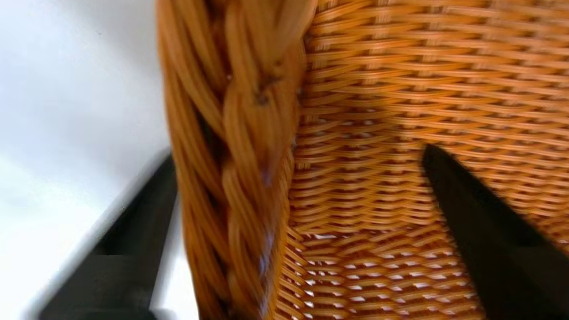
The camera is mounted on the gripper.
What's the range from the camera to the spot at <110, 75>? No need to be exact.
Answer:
Close to 5 in.
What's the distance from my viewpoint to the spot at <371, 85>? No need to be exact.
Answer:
Approximately 5 in.
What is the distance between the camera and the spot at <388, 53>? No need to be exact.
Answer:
Depth: 5 in.
